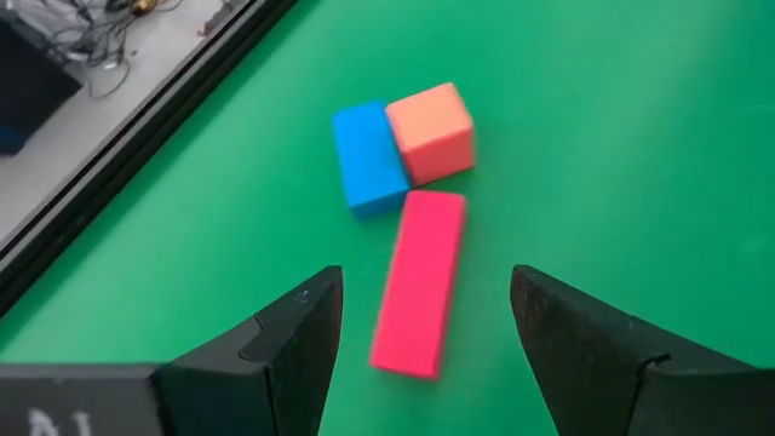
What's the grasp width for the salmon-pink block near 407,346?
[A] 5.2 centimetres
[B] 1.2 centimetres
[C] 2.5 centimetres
[C]
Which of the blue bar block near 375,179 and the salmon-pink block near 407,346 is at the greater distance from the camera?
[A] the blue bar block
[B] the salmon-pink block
[A]
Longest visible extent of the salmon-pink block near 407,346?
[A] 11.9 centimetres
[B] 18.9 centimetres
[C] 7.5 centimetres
[C]
